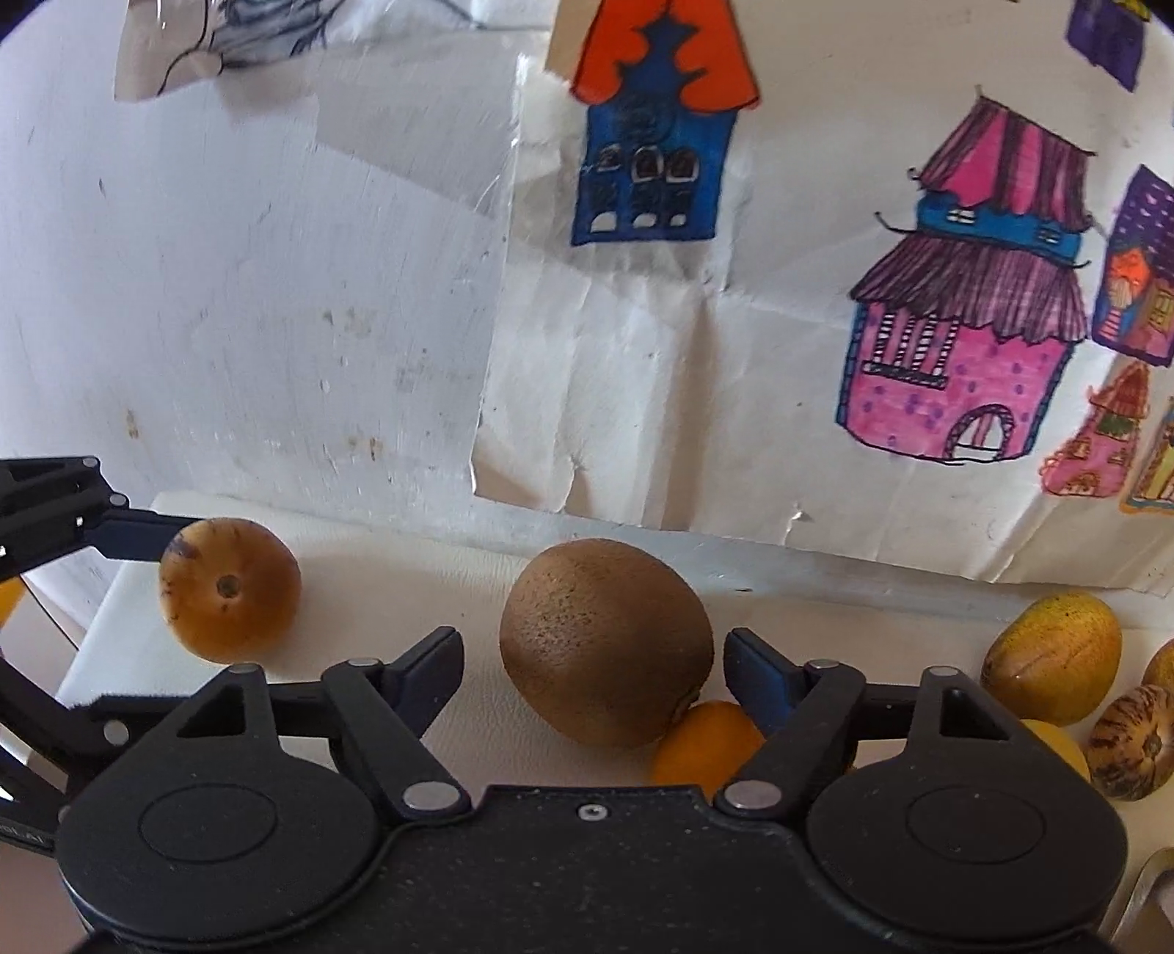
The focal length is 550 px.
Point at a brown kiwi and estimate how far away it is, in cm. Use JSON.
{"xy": [606, 641], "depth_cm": 11.6}
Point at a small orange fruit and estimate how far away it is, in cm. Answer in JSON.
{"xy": [703, 745], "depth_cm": 12.8}
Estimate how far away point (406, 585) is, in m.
0.191
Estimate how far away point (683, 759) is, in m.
0.129
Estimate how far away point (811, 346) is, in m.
0.137
